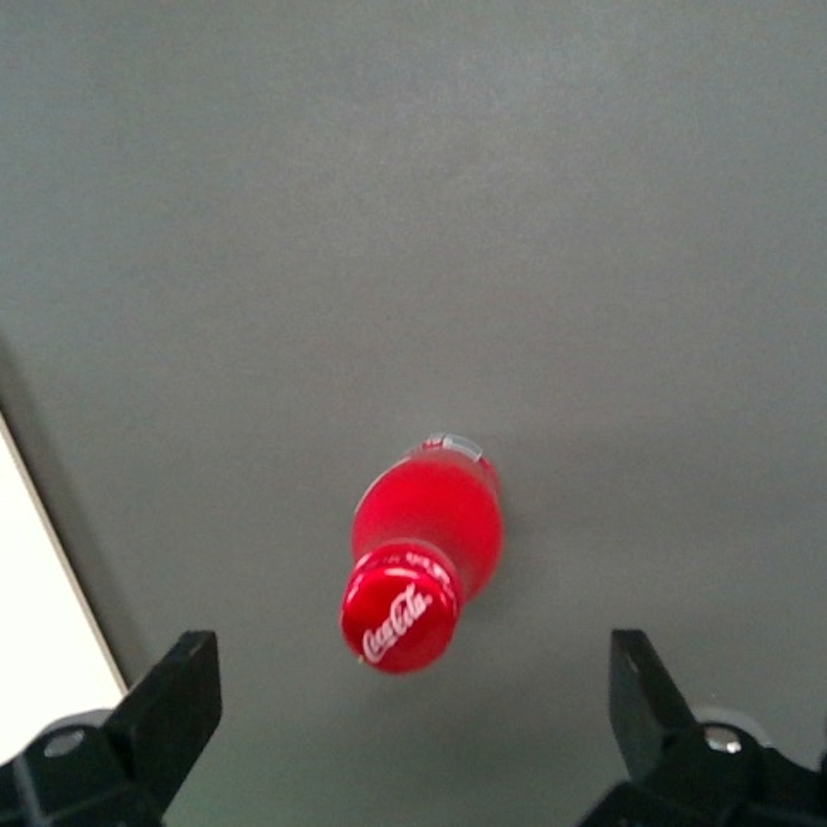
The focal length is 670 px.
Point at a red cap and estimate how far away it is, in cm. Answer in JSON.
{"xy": [400, 603], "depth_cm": 15.0}
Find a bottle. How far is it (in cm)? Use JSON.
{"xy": [428, 521], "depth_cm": 18.8}
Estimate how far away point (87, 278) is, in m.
0.33
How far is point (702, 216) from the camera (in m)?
0.32
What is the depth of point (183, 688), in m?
0.12
